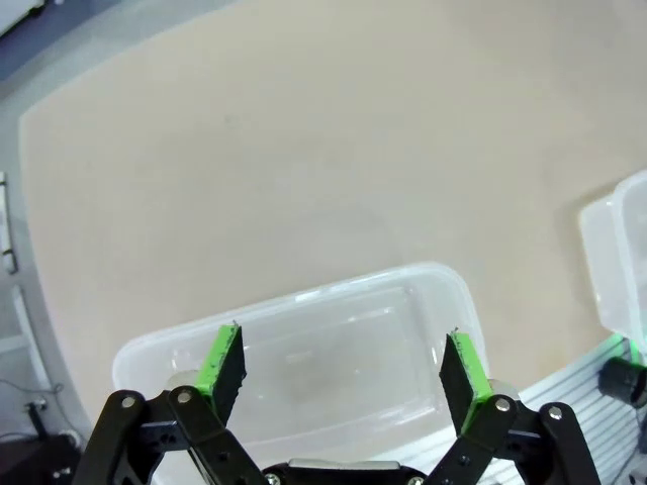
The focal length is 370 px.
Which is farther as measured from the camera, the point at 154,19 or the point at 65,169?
the point at 154,19

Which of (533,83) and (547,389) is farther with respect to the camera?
(547,389)

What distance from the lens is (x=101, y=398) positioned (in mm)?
386

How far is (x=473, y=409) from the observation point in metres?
0.10

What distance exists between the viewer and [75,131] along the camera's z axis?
40.0 centimetres

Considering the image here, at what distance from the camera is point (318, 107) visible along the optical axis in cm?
40.1

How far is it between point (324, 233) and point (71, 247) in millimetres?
325

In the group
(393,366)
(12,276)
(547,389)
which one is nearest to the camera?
(393,366)

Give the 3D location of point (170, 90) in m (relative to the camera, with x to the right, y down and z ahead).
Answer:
(-0.192, -0.197, 0.402)

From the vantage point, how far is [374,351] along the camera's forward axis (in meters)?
0.39

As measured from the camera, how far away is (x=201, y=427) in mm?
84

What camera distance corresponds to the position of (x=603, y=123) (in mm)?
402

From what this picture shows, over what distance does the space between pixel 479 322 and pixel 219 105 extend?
0.40 m

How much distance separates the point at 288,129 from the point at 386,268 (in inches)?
7.46

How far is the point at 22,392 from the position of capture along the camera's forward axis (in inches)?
45.64

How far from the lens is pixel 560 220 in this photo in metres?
0.40

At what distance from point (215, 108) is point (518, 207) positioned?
0.38 meters

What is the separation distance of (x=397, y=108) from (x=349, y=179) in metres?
0.10

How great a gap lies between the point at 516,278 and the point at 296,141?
301mm

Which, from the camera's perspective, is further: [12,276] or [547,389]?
[12,276]

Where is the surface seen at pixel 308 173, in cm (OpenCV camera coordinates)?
(-1.6, -8.2, 39.7)

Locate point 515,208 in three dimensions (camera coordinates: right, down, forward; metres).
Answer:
(0.229, -0.047, 0.396)

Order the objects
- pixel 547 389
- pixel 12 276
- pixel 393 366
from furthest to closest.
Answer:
pixel 12 276 > pixel 547 389 > pixel 393 366
